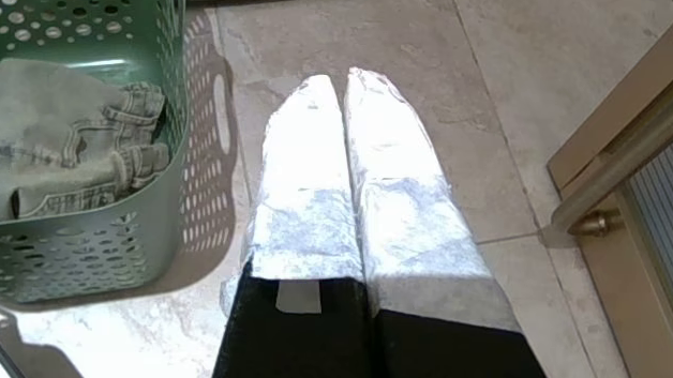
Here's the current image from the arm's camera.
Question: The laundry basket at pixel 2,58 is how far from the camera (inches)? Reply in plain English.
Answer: In camera coordinates, the laundry basket at pixel 2,58 has a depth of 31.6in.

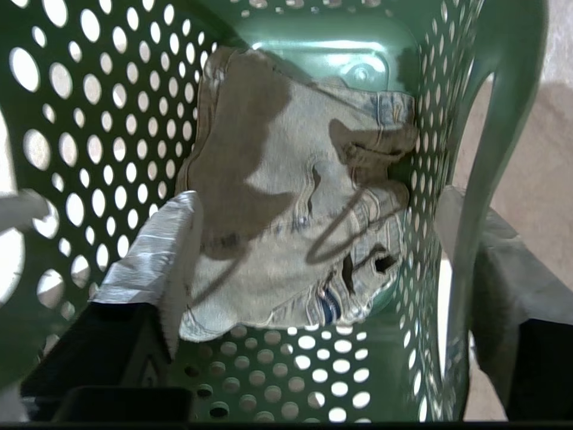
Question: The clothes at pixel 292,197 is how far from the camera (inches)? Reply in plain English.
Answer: In camera coordinates, the clothes at pixel 292,197 has a depth of 14.6in.

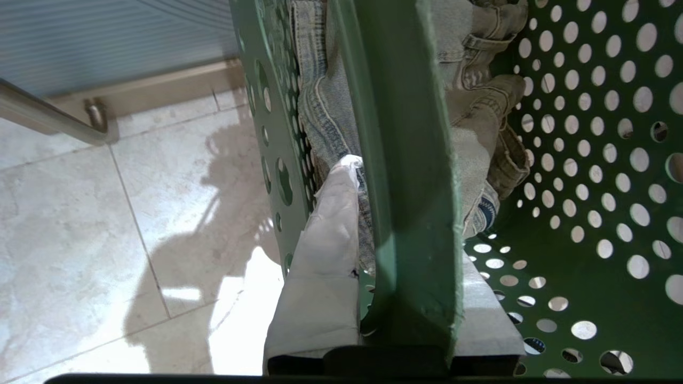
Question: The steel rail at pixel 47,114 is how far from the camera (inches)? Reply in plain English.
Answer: In camera coordinates, the steel rail at pixel 47,114 has a depth of 15.5in.

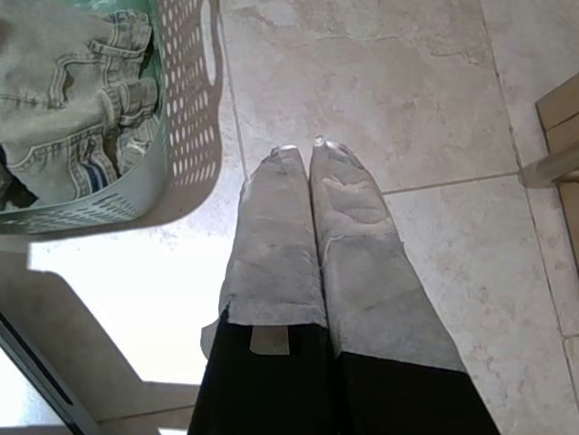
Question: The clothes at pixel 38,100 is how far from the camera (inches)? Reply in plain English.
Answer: In camera coordinates, the clothes at pixel 38,100 has a depth of 22.9in.

